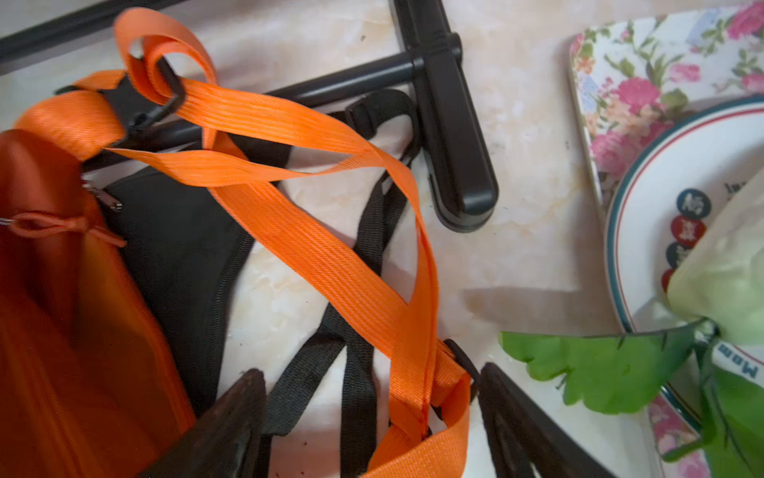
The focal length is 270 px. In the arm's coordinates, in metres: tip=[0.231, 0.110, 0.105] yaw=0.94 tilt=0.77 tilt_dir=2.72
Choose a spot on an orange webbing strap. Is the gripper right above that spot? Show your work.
Orange webbing strap: at (399, 326)
Spot straight below the gripper: (396, 354)
Error right in the image ~ 0.001 m
Error up in the image ~ 0.014 m
Image right, in the arm's axes = (cos(yaw), sin(yaw)) = (cos(0.94), sin(0.94)) = (0.590, 0.808)
Image up, in the arm's axes = (-sin(yaw), cos(yaw)) = (-0.808, 0.590)
Move = error right * image right + error up * image up = 0.001 * (0.590, 0.808) + 0.014 * (-0.808, 0.590) = (-0.011, 0.009) m
New position = tip + move = (0.231, 0.110) + (-0.011, 0.009) = (0.220, 0.119) m
Distance to move = sqrt((-0.011)**2 + 0.009**2) = 0.014 m
Lined up (within 0.02 m)? 0.014 < 0.02, so yes
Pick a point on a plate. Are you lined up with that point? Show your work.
Plate: at (680, 183)
Spot straight below the gripper: (396, 354)
Error right in the image ~ 0.181 m
Error up in the image ~ 0.096 m
Image right, in the arm's axes = (cos(yaw), sin(yaw)) = (cos(0.94), sin(0.94)) = (0.590, 0.808)
Image up, in the arm's axes = (-sin(yaw), cos(yaw)) = (-0.808, 0.590)
Move = error right * image right + error up * image up = 0.181 * (0.590, 0.808) + 0.096 * (-0.808, 0.590) = (0.029, 0.203) m
New position = tip + move = (0.231, 0.110) + (0.029, 0.203) = (0.260, 0.313) m
Distance to move = sqrt(0.029**2 + 0.203**2) = 0.205 m
Lined up (within 0.02 m)? 0.205 >= 0.02, so no
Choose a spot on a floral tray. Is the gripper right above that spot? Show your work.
Floral tray: at (656, 68)
Spot straight below the gripper: (396, 354)
Error right in the image ~ 0.197 m
Error up in the image ~ 0.188 m
Image right, in the arm's axes = (cos(yaw), sin(yaw)) = (cos(0.94), sin(0.94)) = (0.590, 0.808)
Image up, in the arm's axes = (-sin(yaw), cos(yaw)) = (-0.808, 0.590)
Move = error right * image right + error up * image up = 0.197 * (0.590, 0.808) + 0.188 * (-0.808, 0.590) = (-0.036, 0.270) m
New position = tip + move = (0.231, 0.110) + (-0.036, 0.270) = (0.195, 0.380) m
Distance to move = sqrt((-0.036)**2 + 0.270**2) = 0.272 m
Lined up (within 0.02 m)? 0.272 >= 0.02, so no
